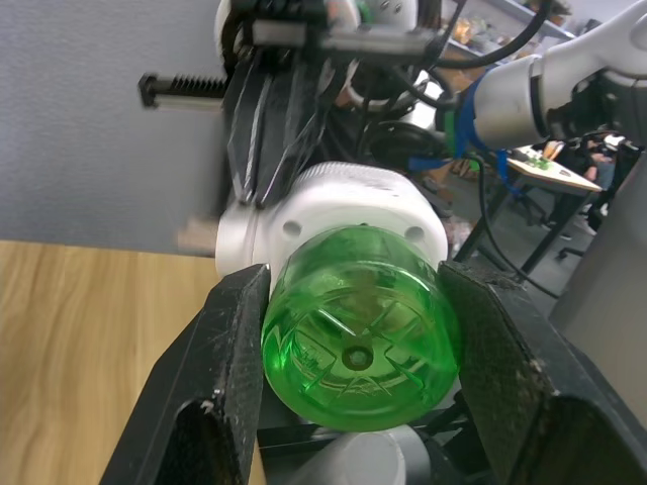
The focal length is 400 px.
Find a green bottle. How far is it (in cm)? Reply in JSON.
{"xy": [360, 343], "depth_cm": 8.7}
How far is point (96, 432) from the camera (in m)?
0.343
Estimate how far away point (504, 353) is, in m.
0.066
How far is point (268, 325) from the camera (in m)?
0.086
